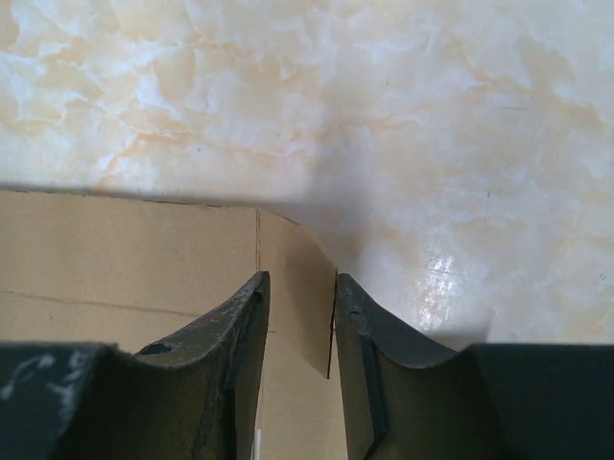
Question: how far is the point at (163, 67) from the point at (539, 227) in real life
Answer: 0.189m

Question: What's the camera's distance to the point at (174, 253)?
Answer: 0.191m

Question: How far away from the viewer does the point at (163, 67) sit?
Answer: 0.177m

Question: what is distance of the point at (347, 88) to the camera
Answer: 0.169m

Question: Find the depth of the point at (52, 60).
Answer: 0.183m

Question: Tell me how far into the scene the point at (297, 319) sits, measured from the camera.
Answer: 0.179m

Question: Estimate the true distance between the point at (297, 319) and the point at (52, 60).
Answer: 0.175m

